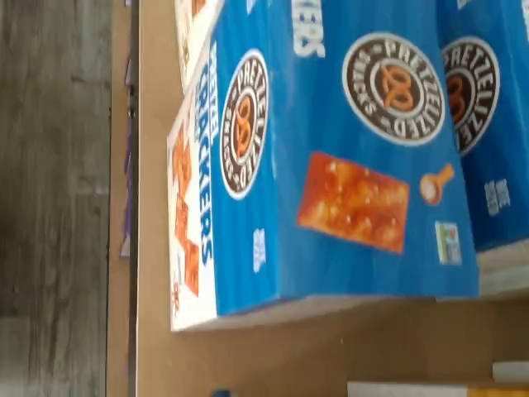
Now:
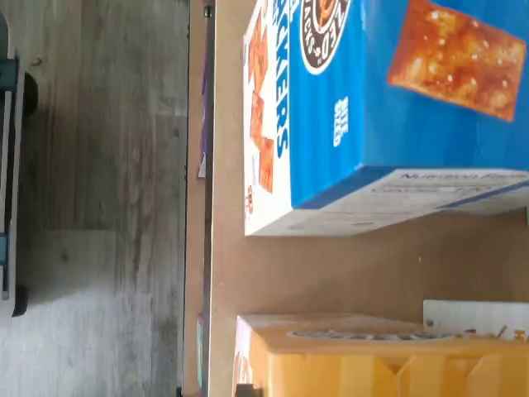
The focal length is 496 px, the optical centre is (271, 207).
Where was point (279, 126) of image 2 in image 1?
[203, 235]
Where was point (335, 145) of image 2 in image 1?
[255, 270]
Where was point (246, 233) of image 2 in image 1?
[172, 329]
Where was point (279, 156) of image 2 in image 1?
[204, 264]
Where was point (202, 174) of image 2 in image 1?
[126, 254]
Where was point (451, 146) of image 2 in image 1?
[353, 277]
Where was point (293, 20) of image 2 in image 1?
[213, 144]
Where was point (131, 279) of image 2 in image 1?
[46, 368]
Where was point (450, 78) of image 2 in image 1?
[348, 219]
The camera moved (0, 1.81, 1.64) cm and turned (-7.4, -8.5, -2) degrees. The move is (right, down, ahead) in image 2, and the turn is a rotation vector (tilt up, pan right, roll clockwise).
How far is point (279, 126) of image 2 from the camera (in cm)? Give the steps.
Same point in image 1: (203, 235)
Lens distortion: small
With the camera's turn undone = (203, 235) rotated by (7.4, 8.5, 2) degrees = (277, 170)
Disparity in y = 170 - 126 = 44 px
Pixels from centre = 170 - 207 = -37 px
Depth = (focal length · move down - pixels from centre · move ahead) / disparity = (496 · 1.81 - (-37) · 1.64) / 44 = (897.76 - (-60.68)) / 44 = 958.44 / 44 = 21.8 cm
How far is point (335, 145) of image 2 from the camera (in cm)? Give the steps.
Same point in image 1: (255, 270)
Lens distortion: small
With the camera's turn undone = (255, 270) rotated by (7.4, 8.5, 2) degrees = (328, 206)
Disparity in y = 206 - 145 = 61 px
Pixels from centre = 206 - 207 = -1 px
Depth = (focal length · move down - pixels from centre · move ahead) / disparity = (496 · 1.81 - (-1) · 1.64) / 61 = (897.76 - (-1.64)) / 61 = 899.4 / 61 = 14.7 cm
